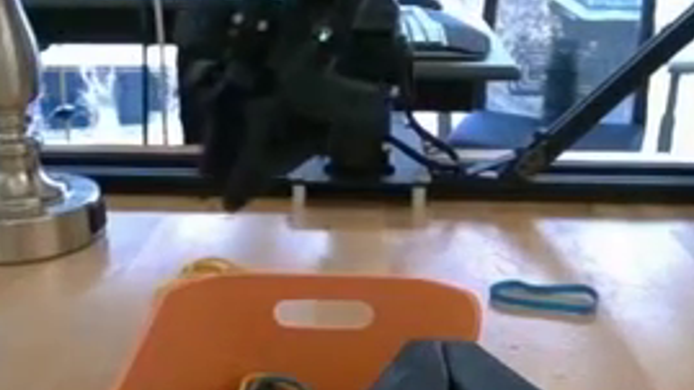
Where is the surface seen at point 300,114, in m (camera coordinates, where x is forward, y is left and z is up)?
(0.546, 0.030, 0.051)

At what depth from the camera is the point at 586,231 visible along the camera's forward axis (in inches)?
27.30

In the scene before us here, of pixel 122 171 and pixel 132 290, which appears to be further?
pixel 122 171

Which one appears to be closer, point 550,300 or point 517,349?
point 517,349

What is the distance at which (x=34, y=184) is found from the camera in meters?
0.651

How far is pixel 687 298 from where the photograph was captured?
1.861ft

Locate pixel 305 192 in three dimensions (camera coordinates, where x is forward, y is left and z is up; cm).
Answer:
(75.6, 3.7, 0.2)

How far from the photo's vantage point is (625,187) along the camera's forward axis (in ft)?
2.489

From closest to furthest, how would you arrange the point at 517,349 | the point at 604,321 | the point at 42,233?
the point at 517,349
the point at 604,321
the point at 42,233

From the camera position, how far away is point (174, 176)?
2.505 feet

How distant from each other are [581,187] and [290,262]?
0.299m

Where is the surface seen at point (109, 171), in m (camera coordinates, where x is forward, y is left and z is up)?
(0.773, 0.219, 0.021)

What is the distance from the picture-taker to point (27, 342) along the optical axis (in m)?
0.498

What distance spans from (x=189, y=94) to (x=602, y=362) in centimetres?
33.5

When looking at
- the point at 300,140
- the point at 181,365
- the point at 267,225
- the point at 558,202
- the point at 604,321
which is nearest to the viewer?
the point at 181,365

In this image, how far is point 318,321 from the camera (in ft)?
1.367

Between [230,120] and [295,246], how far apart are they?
0.118m

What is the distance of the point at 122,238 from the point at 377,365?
1.060 ft

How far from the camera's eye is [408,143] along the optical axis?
792mm

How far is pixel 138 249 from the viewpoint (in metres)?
0.642

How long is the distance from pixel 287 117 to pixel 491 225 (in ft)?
0.743

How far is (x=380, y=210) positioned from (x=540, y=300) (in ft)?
0.684

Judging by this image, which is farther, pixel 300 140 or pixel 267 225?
pixel 267 225
